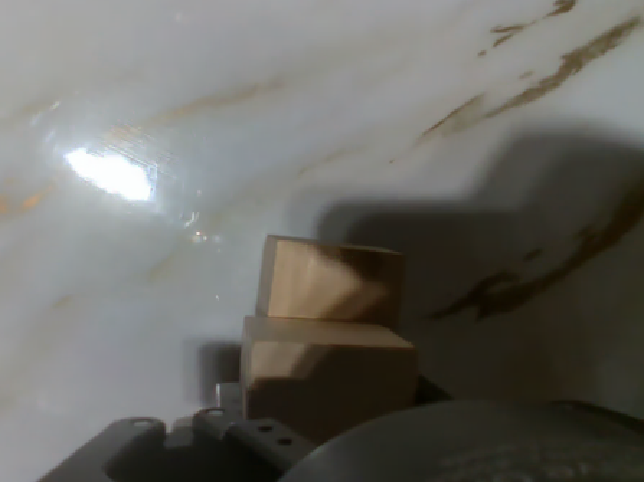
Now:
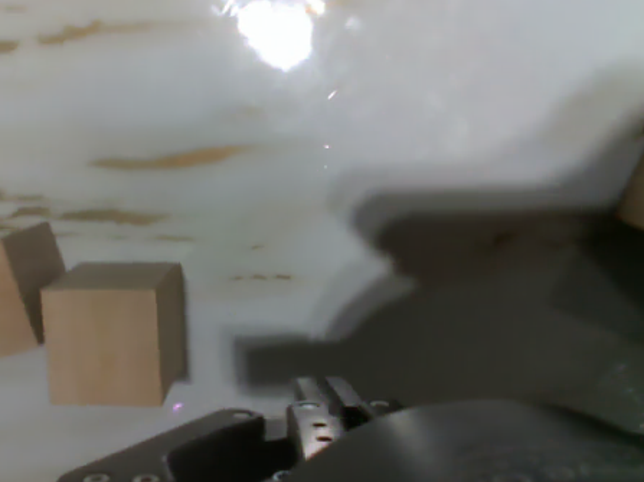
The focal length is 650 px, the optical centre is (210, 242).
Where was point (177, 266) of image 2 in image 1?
out of view
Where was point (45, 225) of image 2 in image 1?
out of view
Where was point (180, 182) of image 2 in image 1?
out of view
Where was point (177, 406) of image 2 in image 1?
out of view
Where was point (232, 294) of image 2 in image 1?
out of view
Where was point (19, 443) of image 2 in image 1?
out of view
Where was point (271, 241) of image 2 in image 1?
out of view
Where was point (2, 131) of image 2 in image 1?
out of view
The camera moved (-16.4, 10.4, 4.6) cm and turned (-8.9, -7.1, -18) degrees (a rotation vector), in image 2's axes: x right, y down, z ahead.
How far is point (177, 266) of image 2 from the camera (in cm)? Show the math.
In image 1: out of view, so can't triangulate
Depth ~ 30.0 cm
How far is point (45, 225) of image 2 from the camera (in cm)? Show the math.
In image 1: out of view, so can't triangulate
Depth ~ 30.7 cm
